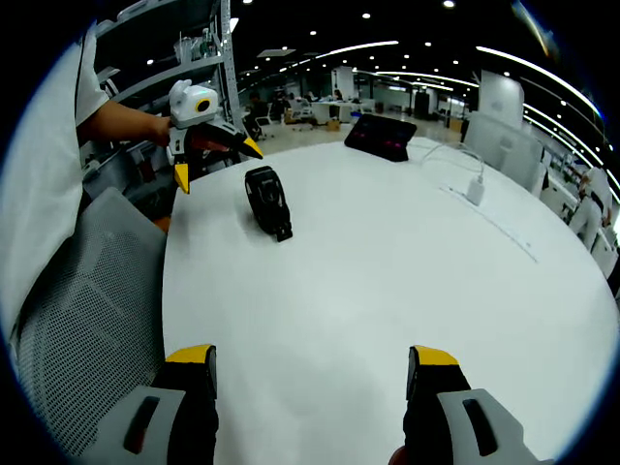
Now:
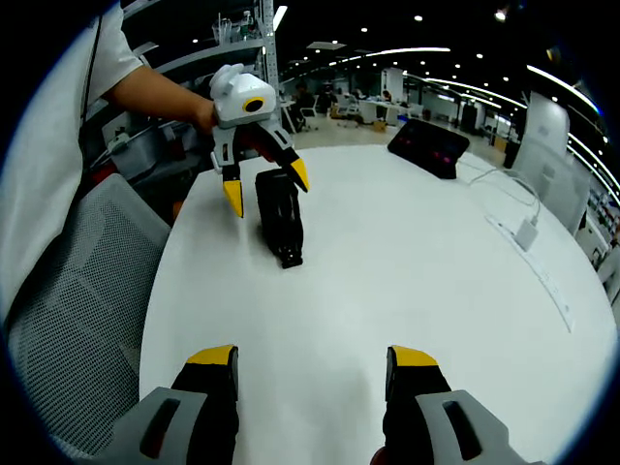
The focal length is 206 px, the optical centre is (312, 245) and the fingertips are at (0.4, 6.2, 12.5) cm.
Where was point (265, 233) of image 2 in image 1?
[258, 219]
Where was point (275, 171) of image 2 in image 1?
[258, 169]
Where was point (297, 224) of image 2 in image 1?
[284, 208]
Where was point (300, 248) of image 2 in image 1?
[289, 224]
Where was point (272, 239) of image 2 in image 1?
[265, 221]
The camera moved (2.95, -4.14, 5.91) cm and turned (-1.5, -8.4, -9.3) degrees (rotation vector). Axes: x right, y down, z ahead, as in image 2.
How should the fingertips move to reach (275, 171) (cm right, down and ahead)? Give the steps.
Same point in image 1: (258, 169)
Lens distortion: small
Without the rotation = (258, 169) rotated by (1.5, 8.4, 9.3) degrees = (302, 159)
Parallax in x = 302 - 275 = 27 px
Pixels from centre = 302 - 312 = -10 px
Depth = (focal length × move right - pixels from centre × move ahead) / parallax = (206 × 2.95 - (-10) × 5.91) / 27 = (607.7 - (-59.1)) / 27 = 666.8 / 27 = 24.7 cm
Right of the camera ≈ -4.7 cm
Down from the camera ≈ -9.3 cm
Offset = (right, down, depth) - fingertips = (-4.7, -9.3, 24.7) - (0.4, 6.2, 12.5) = (-5.1, -15.5, 12.2) cm
Between the fingers? no
